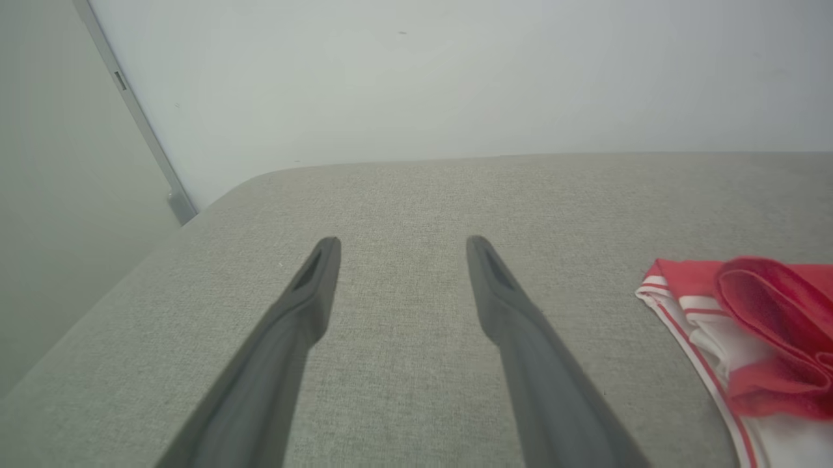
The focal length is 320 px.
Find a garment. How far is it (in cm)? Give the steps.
Position in the image: (748, 337)
Edges: (734, 259), (734, 444)
Apparent size = 444 - 259 = 185 px
Actual size ≈ 9.6 cm
Depth = focal length × actual size / apparent size = 320 × 9.6 / 185 = 16.6 cm
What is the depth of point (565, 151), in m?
0.635
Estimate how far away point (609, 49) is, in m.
0.530
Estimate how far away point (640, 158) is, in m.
0.401
